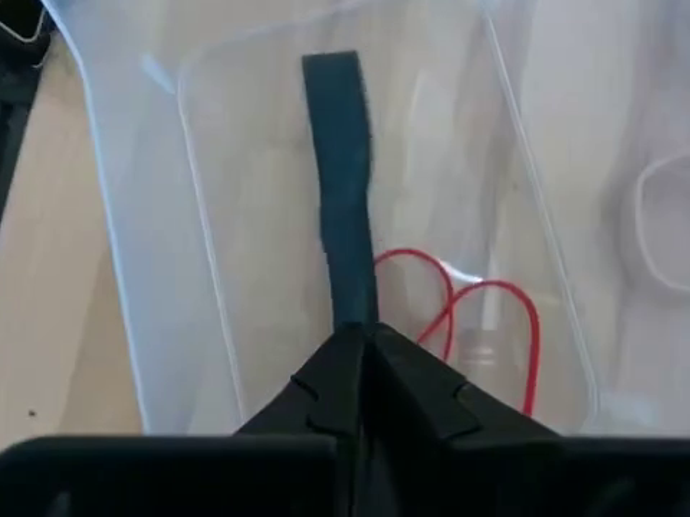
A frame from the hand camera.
From the camera's point of view, is pixel x=443, y=95 or pixel x=396, y=368 farther away?
pixel x=443, y=95
Camera-to-pixel x=6, y=206 range? I need it in centimetres. Just the number.
16.4
Pixel x=526, y=49: less than 8 cm from camera?
no
Please tell me the depth of pixel x=466, y=342 as seen from the camera. I need it in centimetres. Just the number.
15.9
How far does pixel x=36, y=124 lie from the point of view of this shot? I need it in centimetres. Just the number.
17.1
Guess how far pixel x=453, y=79 is from the lens. I need it in centimetres. Just the number.
17.1
